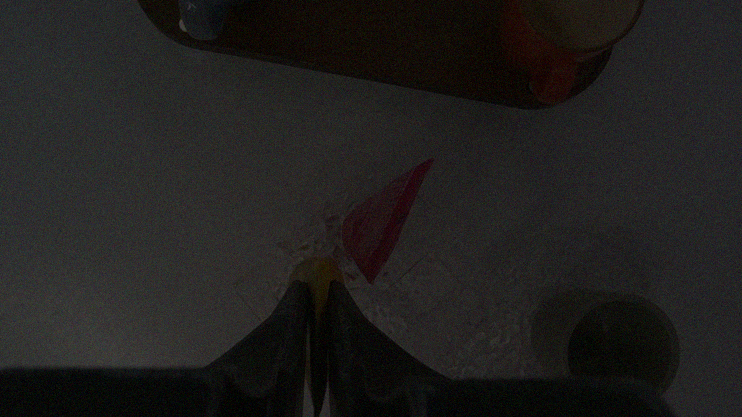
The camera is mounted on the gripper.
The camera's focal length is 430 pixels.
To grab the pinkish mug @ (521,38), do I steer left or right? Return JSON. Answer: {"estimate": "right"}
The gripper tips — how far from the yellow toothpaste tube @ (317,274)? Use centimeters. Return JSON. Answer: {"estimate_cm": 1.8}
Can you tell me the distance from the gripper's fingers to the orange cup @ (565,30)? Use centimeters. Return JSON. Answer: {"estimate_cm": 19.3}
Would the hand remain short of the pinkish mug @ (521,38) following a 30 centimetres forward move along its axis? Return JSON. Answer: {"estimate": false}
